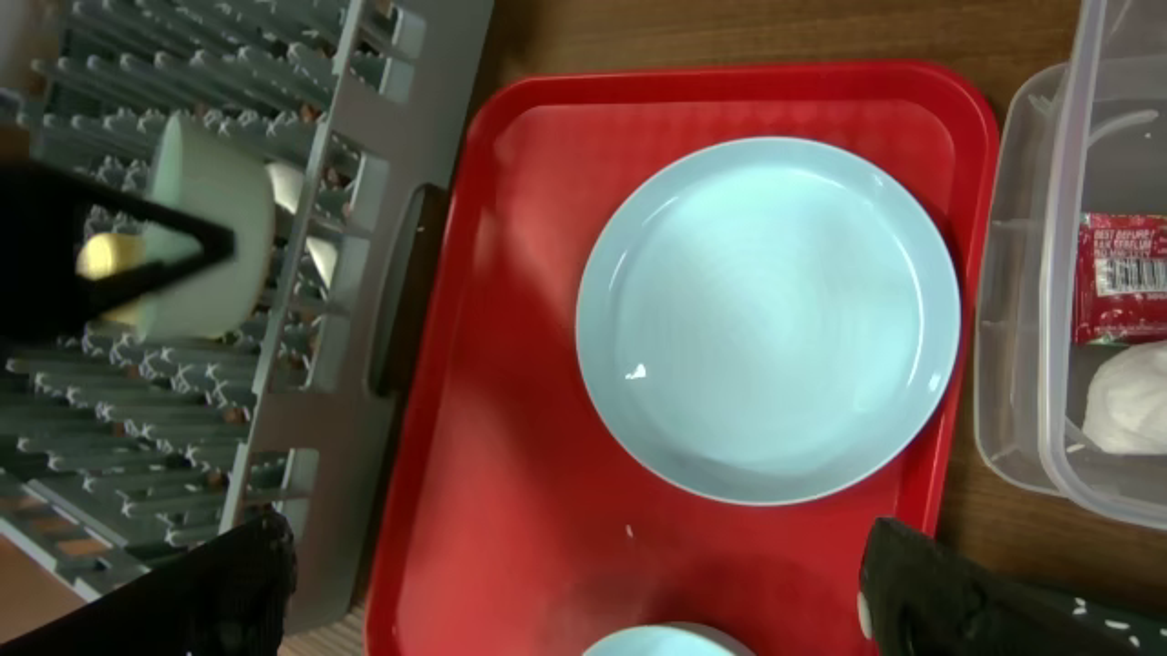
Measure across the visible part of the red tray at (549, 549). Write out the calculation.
Actual size ≈ 29.6 cm
Endpoints: (428, 328), (955, 403)
Size in pixels = sqrt((955 - 428)^2 + (403 - 328)^2) = 532 px
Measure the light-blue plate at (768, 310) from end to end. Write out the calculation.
Actual size ≈ 18.6 cm
Endpoints: (577, 321), (960, 321)
Size in pixels = 960 - 577 = 383 px
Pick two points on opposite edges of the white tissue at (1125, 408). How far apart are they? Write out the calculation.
Actual size ≈ 3.8 cm
Endpoints: (1125, 350), (1125, 452)
Size in pixels = 452 - 350 = 102 px
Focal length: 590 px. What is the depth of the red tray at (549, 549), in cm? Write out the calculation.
Distance = focal length * actual size / size in pixels = 590 * 29.6 / 532 = 32.8 cm
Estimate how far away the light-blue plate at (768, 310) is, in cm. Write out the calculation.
Distance = focal length * actual size / size in pixels = 590 * 18.6 / 383 = 28.7 cm
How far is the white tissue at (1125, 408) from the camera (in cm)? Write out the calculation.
Distance = focal length * actual size / size in pixels = 590 * 3.8 / 102 = 22.0 cm
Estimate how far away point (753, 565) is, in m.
0.295
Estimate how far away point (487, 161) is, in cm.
39.9
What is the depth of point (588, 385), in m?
0.328
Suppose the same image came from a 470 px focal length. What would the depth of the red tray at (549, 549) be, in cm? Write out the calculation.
Distance = focal length * actual size / size in pixels = 470 * 29.6 / 532 = 26.2 cm
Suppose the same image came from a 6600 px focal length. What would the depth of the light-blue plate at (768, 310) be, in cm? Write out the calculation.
Distance = focal length * actual size / size in pixels = 6600 * 18.6 / 383 = 320.5 cm
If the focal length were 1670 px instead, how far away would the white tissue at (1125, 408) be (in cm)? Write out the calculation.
Distance = focal length * actual size / size in pixels = 1670 * 3.8 / 102 = 62.2 cm
